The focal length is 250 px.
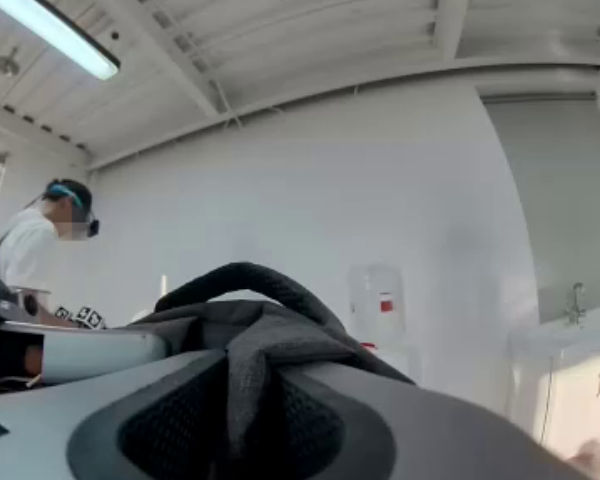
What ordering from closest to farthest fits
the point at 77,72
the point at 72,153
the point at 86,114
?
the point at 77,72, the point at 86,114, the point at 72,153

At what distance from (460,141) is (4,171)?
4094 millimetres

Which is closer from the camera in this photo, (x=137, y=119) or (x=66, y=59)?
(x=66, y=59)

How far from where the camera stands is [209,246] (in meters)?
1.939

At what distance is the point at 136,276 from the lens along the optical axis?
203.0 centimetres

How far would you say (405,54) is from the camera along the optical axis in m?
1.714

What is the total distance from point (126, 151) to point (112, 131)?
0.896 ft

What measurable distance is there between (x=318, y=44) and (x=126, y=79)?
157.9 centimetres

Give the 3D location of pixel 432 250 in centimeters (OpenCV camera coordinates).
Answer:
(84.6, 6.8, 160.0)

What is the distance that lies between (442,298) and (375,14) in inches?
74.99

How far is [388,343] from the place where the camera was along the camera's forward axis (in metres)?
1.349

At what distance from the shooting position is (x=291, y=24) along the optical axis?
141.5 cm

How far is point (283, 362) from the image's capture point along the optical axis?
0.100 m

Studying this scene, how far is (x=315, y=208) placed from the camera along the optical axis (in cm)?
182.7

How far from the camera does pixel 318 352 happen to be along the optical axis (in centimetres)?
10.5

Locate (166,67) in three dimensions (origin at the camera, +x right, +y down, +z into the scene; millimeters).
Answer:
(-877, -1218, 1362)

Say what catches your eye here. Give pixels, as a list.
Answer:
- carry handle (249, 285)
